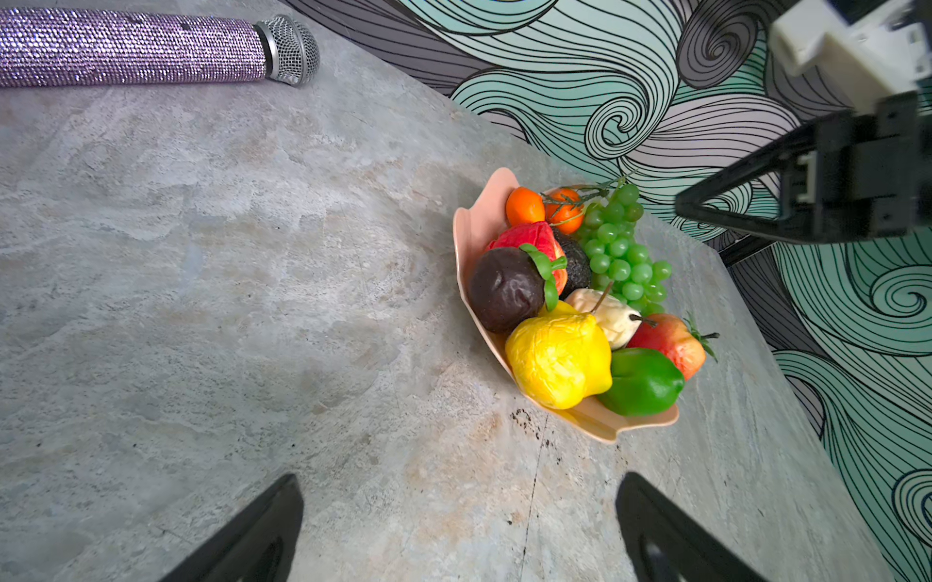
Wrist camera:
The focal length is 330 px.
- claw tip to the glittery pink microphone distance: 33 centimetres
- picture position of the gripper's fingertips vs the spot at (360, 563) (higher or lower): Higher
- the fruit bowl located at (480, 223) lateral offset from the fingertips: 2 centimetres to the right
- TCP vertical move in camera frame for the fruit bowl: Up
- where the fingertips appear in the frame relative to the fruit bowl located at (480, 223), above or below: Below
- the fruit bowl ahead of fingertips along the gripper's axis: 24 centimetres
